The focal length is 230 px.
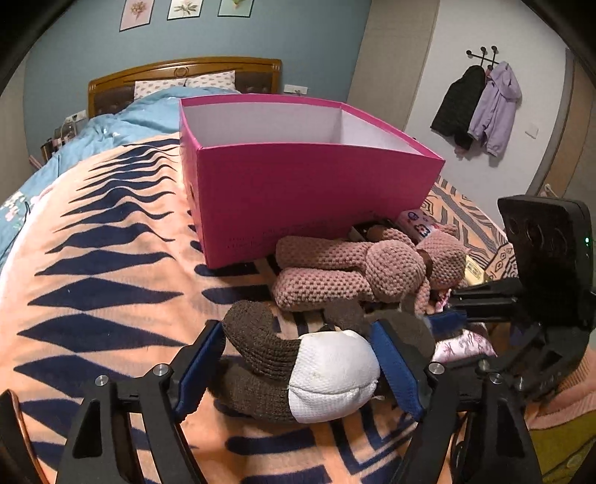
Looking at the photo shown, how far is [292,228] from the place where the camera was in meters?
0.20

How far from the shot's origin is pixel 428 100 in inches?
50.22

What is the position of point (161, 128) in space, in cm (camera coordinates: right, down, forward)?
(-59.5, -57.9, 73.1)

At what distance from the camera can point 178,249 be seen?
192 mm

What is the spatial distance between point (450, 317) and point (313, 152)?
0.16m

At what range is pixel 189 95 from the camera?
1100 mm

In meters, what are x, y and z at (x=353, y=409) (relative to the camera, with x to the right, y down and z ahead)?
(0.026, 0.070, 0.091)

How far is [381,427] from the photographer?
11.8 centimetres

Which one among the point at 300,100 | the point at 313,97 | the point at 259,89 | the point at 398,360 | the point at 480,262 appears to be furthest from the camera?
the point at 313,97

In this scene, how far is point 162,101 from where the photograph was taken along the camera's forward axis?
1.01 m

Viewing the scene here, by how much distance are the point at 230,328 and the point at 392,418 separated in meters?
0.13

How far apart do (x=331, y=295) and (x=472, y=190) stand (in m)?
1.70

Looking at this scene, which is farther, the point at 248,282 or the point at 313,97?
the point at 313,97

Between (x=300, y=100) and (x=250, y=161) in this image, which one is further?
(x=300, y=100)

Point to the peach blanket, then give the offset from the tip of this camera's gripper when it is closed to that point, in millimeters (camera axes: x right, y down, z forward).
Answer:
[111, 261], offset (-176, -36, 32)

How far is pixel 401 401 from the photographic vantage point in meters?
0.07

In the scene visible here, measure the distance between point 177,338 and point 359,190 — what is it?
0.633 feet

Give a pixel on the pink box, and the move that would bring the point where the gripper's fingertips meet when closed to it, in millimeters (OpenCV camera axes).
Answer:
(298,193), offset (0, -87, 38)

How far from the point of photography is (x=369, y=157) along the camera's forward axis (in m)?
0.17
